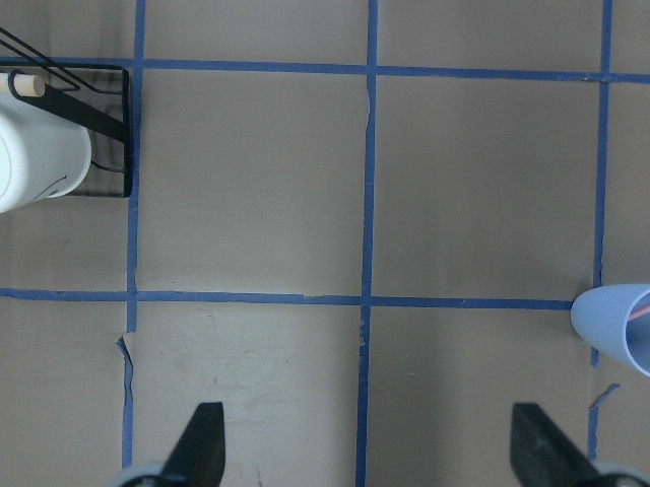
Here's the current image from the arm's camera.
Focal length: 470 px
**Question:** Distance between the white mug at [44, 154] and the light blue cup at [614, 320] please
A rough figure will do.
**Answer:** About 48 cm

